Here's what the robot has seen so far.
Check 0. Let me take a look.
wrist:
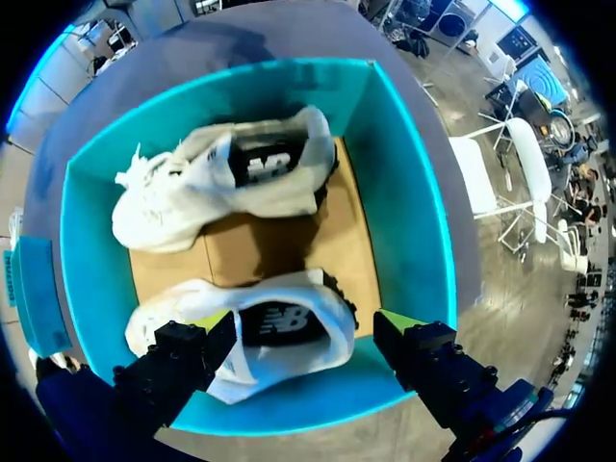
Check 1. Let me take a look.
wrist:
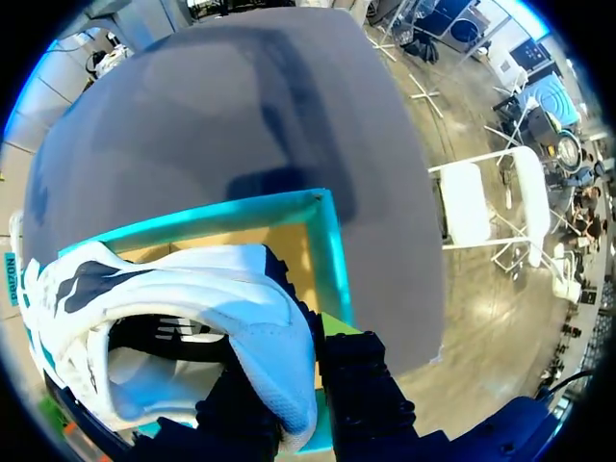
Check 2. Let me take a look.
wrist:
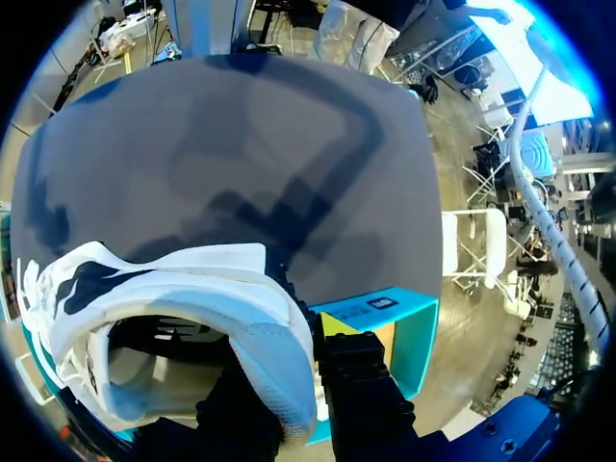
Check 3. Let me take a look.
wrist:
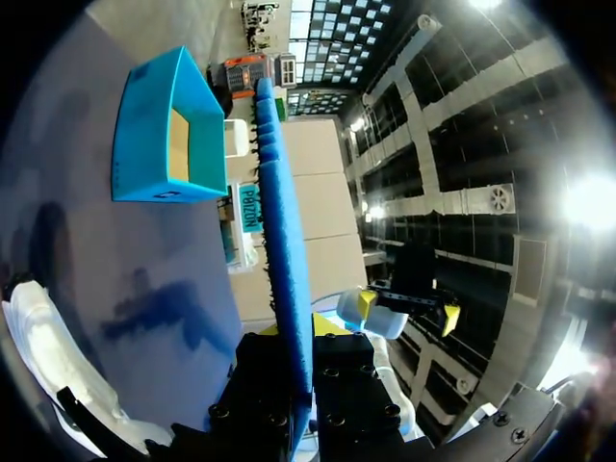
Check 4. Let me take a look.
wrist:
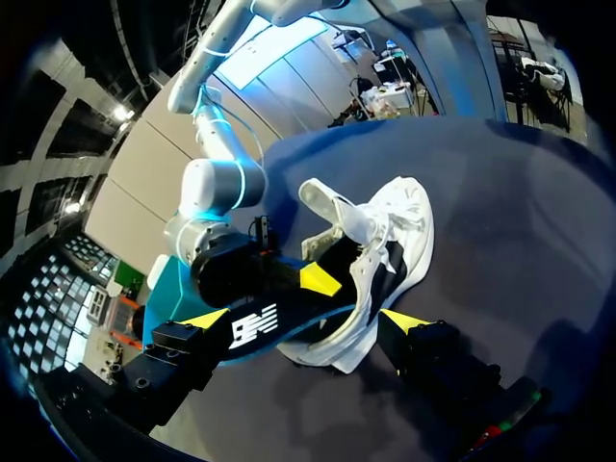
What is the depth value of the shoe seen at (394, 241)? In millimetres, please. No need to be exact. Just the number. 206
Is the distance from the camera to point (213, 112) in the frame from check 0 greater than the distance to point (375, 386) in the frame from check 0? yes
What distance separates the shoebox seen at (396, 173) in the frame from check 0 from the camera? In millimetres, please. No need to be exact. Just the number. 168
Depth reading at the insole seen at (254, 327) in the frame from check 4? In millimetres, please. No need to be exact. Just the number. 142
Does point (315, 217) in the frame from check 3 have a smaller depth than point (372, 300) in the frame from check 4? no
